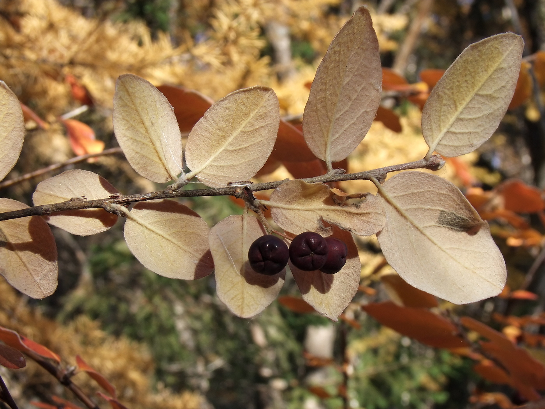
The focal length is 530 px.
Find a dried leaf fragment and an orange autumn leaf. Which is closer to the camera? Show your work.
Dried leaf fragment: at (344, 91), depth ~ 9.5 cm
Orange autumn leaf: at (416, 324), depth ~ 14.8 cm
Depths: 9.5 < 14.8
Closer to the camera: dried leaf fragment
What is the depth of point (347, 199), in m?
0.097
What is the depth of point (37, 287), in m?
0.102
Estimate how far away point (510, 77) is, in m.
0.096
